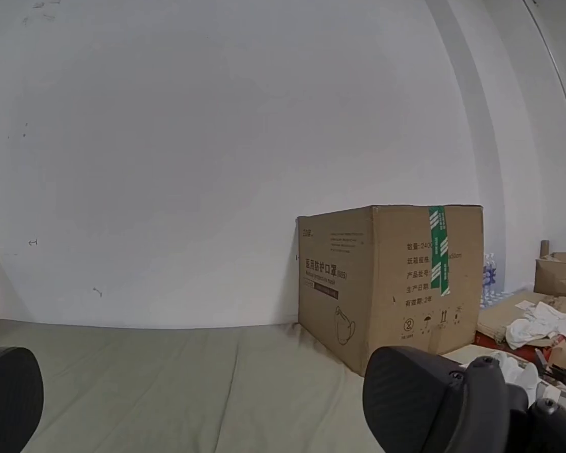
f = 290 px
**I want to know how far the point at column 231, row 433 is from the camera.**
It's roughly 50.3 centimeters from the lens.

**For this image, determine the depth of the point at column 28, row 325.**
Approximately 89.1 centimeters.

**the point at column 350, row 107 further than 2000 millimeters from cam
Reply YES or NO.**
NO

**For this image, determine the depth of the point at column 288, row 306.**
135.5 centimeters from the camera.

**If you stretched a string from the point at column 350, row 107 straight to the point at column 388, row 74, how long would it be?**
About 41.8 centimeters apart.

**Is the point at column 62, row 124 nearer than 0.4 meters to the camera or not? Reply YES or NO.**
NO

